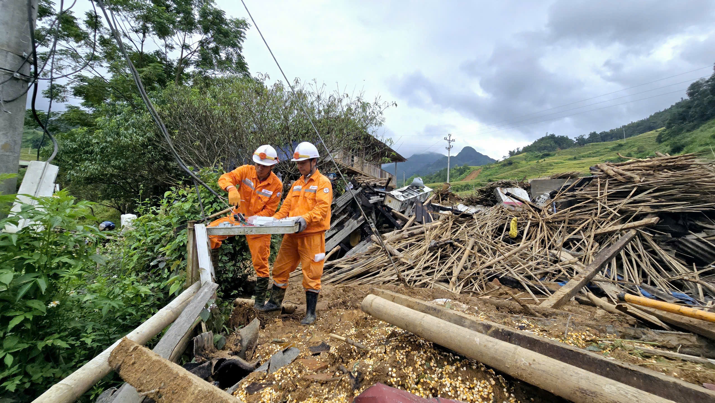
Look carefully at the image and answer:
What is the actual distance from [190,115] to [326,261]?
7897 mm

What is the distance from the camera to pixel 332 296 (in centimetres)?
471

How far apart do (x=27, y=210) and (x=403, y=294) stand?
4.30m

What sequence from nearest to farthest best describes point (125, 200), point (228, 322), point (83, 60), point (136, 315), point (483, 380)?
point (483, 380) < point (136, 315) < point (228, 322) < point (83, 60) < point (125, 200)

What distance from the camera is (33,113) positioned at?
11.9 feet

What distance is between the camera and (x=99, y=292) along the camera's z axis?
8.83 ft

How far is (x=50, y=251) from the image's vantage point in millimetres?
2152

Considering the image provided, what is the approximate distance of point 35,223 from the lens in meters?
2.16

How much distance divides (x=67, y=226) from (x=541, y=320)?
4121 millimetres

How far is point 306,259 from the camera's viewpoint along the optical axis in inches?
142

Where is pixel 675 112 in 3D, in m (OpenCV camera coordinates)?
(45.43, -12.77, 42.47)

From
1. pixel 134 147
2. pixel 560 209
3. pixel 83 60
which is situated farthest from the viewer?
pixel 134 147

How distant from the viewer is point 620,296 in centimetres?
381

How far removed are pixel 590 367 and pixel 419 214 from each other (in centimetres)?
727

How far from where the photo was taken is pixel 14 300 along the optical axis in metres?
1.96

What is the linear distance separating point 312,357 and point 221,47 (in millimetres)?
21166

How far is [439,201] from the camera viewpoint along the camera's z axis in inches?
476

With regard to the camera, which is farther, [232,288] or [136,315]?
[232,288]

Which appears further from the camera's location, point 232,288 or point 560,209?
point 560,209

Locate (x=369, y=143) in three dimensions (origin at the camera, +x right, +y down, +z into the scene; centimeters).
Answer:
(46, -219, 1124)

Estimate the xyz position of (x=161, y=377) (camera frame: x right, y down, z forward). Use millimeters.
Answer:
(-1101, 986, 1665)

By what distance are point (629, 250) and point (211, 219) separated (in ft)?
23.4

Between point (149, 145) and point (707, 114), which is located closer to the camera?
point (149, 145)
